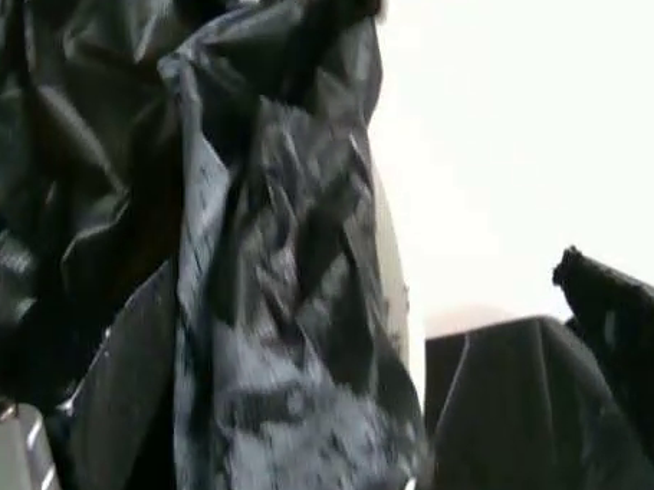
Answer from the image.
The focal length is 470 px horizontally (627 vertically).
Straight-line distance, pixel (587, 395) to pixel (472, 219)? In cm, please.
19.3 centimeters.
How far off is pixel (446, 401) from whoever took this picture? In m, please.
0.438 meters.
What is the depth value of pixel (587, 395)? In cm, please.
38.1 centimeters.
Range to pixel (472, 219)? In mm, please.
528 millimeters.
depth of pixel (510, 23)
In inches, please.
22.7 inches.
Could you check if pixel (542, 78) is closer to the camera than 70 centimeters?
Yes.
